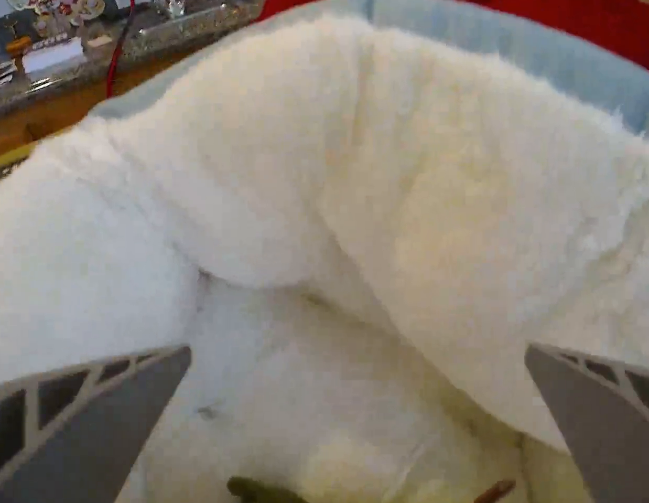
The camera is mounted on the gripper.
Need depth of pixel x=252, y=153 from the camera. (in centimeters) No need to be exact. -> 23 cm
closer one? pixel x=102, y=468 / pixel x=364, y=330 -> pixel x=102, y=468
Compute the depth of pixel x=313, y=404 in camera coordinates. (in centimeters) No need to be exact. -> 35 cm
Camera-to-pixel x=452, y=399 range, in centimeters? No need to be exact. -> 37 cm
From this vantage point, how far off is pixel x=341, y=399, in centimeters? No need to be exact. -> 35 cm
